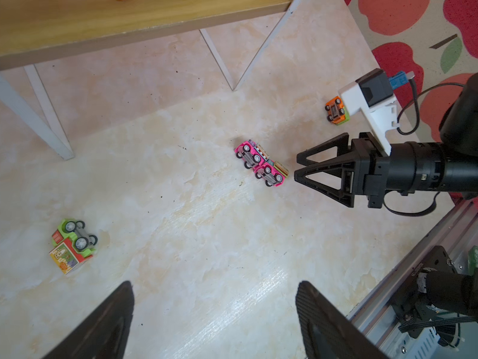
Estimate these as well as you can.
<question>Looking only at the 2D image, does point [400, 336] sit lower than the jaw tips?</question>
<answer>Yes.</answer>
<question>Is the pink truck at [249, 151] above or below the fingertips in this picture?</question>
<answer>In the picture, the pink truck at [249, 151] is above the fingertips.</answer>
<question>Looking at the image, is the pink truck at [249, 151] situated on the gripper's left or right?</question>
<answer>Easy: right.</answer>
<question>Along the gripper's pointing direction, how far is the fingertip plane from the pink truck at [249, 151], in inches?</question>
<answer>Around 9.5 in forward.</answer>
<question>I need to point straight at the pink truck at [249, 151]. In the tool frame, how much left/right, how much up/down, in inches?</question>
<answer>Go 2.1 in right and 1.0 in down.</answer>
